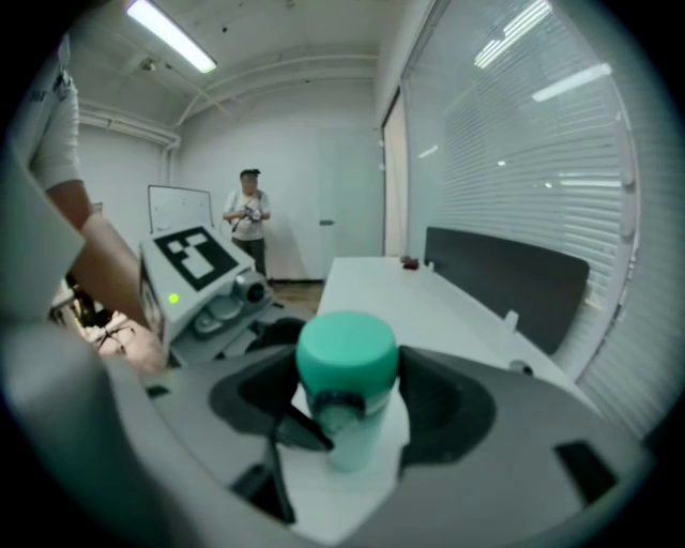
Which of the surface at (331, 234) or the lid at (346, 360) is the shorter distance from the camera?
A: the surface at (331, 234) B: the lid at (346, 360)
-> B
Now find how far the surface at (215, 350) is from the lid at (346, 360).
A: 18.2 centimeters B: 77.9 centimeters C: 8.8 centimeters D: 37.7 centimeters
-> C
What's the camera's distance to the surface at (377, 361)?
A: 6.9 centimeters B: 10.9 centimeters
-> A
Looking at this photo, would you say the surface at (434, 142) is nearer to the camera than the surface at (227, 197)?
A: No B: Yes
-> B
Where along the depth axis is the surface at (451, 323), counting from the camera?
A: 28.0 centimeters B: 18.5 centimeters C: 42.4 centimeters D: 12.2 centimeters
-> C
